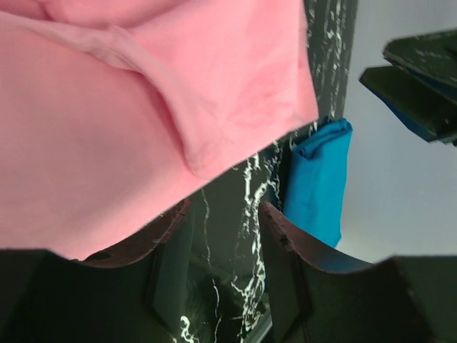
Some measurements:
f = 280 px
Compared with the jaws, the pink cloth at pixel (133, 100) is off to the left.
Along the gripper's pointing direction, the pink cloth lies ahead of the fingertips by 39 millimeters.
